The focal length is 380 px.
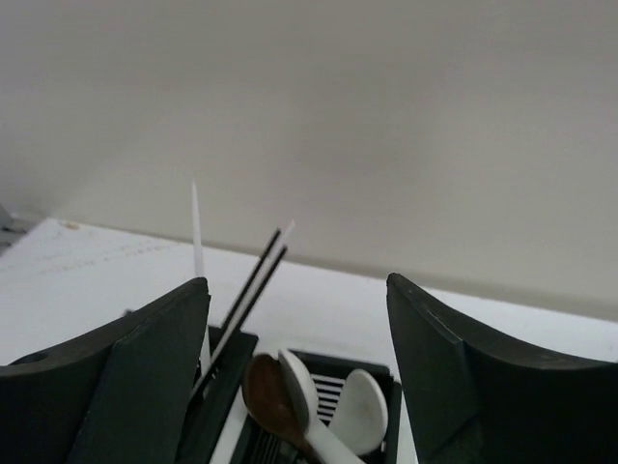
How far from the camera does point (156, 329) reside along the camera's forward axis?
0.100 m

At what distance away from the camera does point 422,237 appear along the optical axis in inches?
16.21

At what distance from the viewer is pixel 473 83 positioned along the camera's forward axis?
292mm

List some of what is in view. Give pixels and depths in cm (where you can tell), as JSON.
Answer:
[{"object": "brown spoon", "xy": [266, 390], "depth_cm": 21.5}, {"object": "white stick", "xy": [196, 227]}]

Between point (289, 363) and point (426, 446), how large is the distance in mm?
133

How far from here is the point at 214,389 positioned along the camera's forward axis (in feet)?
0.766

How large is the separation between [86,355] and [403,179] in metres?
0.332

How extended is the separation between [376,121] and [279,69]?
0.312ft

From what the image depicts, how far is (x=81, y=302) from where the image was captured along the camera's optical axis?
46.3 cm

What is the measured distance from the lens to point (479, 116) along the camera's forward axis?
308 mm

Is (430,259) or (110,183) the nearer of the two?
(430,259)

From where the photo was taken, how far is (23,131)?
481mm

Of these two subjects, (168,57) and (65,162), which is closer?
(168,57)

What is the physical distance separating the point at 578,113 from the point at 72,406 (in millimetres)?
350

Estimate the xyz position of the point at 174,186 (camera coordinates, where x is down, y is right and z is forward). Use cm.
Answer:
(-6.0, -16.8, 46.8)

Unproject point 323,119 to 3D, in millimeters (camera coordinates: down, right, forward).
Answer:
(-106, 12, 350)

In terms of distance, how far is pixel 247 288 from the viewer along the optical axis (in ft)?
0.788

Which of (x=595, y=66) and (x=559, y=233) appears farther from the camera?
(x=559, y=233)
